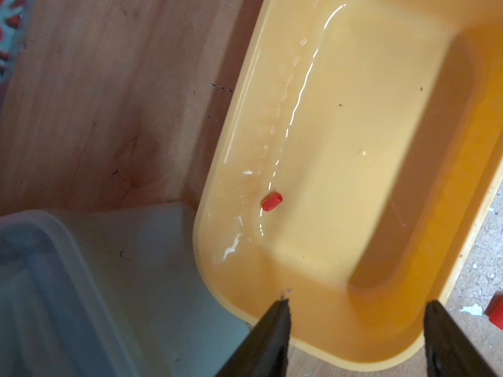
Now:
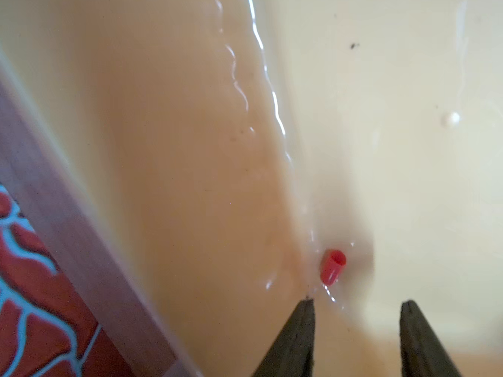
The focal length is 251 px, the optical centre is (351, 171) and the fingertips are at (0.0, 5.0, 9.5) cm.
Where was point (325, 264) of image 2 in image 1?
[264, 202]
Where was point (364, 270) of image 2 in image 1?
[286, 213]
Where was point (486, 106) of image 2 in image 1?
[375, 154]
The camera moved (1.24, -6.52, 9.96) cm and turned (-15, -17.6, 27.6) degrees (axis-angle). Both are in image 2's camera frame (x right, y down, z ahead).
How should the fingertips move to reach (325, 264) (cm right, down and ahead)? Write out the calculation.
Match in image 1: (264, 202)
Lens distortion: small
Without the rotation = (264, 202) rotated by (15, 17.6, -27.6) degrees = (350, 155)
Disparity in y = 155 - 264 = -109 px
Pixels from centre = 155 - 171 = -16 px
Depth = (focal length · move down - pixels from centre · move ahead) / disparity = (251 · (-6.52) - (-16) · 9.96) / (-109) = (-1636.52 - (-159.36)) / (-109) = -1477.16 / (-109) = 13.6 cm
Right of the camera ≈ -1.4 cm
Down from the camera ≈ 4.7 cm
From the fingertips = (right, down, depth) - fingertips = (-1.4, 4.7, 13.6) - (0.0, 5.0, 9.5) = (-1.4, -0.3, 4.1) cm
Between the fingers? no
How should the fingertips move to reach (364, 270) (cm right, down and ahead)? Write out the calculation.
Match in image 1: (286, 213)
Lens distortion: small
Without the rotation = (286, 213) rotated by (15, 17.6, -27.6) degrees = (373, 155)
Disparity in y = 155 - 270 = -115 px
Pixels from centre = 155 - 171 = -16 px
Depth = (focal length · move down - pixels from centre · move ahead) / disparity = (251 · (-6.52) - (-16) · 9.96) / (-115) = (-1636.52 - (-159.36)) / (-115) = -1477.16 / (-115) = 12.8 cm
Right of the camera ≈ 0.6 cm
Down from the camera ≈ 4.8 cm
From the fingertips = (right, down, depth) - fingertips = (0.6, 4.8, 12.8) - (0.0, 5.0, 9.5) = (0.6, -0.2, 3.3) cm
Between the fingers? no
